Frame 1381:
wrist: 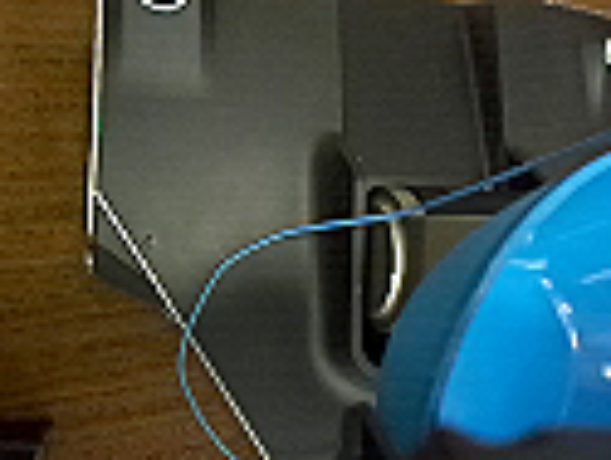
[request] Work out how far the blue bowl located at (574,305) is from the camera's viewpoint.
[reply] 0.193 meters
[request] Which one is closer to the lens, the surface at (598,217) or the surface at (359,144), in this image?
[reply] The surface at (598,217)
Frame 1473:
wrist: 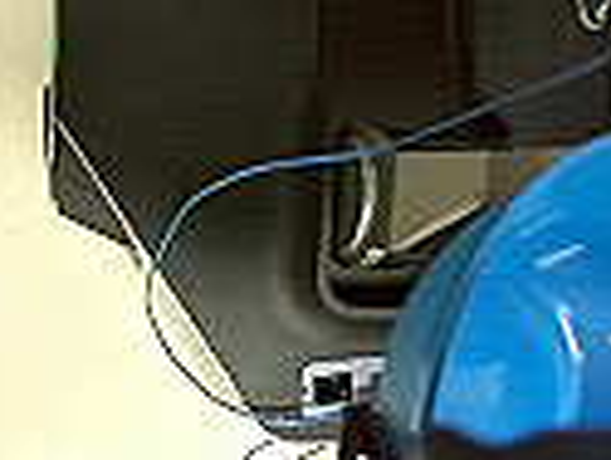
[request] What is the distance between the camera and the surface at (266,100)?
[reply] 0.396 meters
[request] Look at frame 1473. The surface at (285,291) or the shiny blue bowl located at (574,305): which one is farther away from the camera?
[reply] The surface at (285,291)
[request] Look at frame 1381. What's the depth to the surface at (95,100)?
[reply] 0.377 meters
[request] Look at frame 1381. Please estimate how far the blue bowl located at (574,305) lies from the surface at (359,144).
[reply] 0.311 meters
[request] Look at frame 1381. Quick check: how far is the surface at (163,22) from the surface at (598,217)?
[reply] 0.383 meters
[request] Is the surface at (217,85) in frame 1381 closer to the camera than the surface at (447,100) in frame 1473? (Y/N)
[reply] Y
